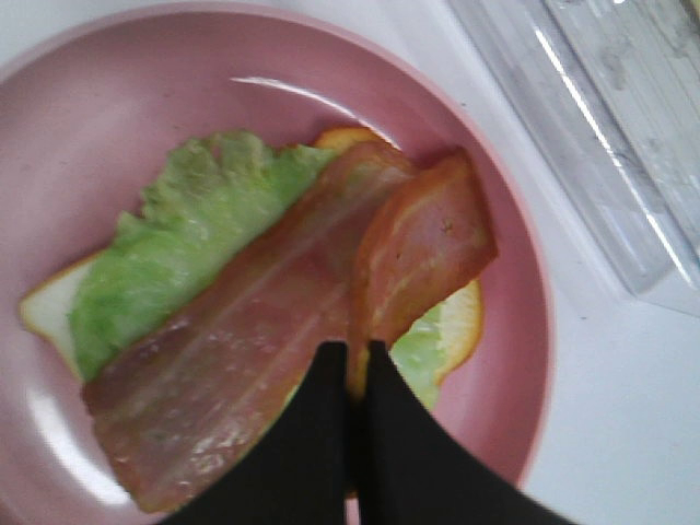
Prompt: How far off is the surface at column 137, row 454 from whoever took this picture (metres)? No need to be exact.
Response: Somewhere near 0.16 m.

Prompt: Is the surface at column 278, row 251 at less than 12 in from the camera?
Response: yep

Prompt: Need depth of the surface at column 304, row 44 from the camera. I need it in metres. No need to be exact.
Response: Its depth is about 0.18 m.

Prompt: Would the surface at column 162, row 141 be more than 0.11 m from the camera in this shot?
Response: yep

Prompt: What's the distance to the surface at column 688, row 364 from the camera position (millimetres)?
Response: It's about 245 mm away.

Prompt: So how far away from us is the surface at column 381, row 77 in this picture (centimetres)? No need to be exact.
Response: Depth: 18 cm.

